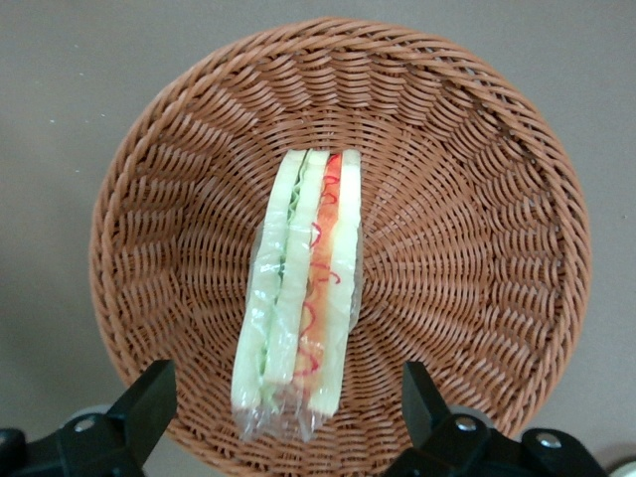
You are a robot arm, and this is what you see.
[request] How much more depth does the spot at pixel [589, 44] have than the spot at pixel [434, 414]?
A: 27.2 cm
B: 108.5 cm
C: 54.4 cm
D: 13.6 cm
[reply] D
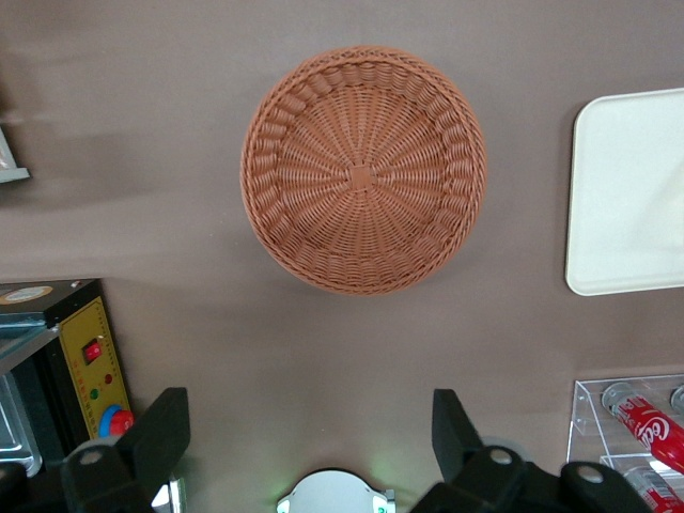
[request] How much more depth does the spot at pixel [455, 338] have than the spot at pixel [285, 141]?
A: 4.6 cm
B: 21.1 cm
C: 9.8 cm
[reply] C
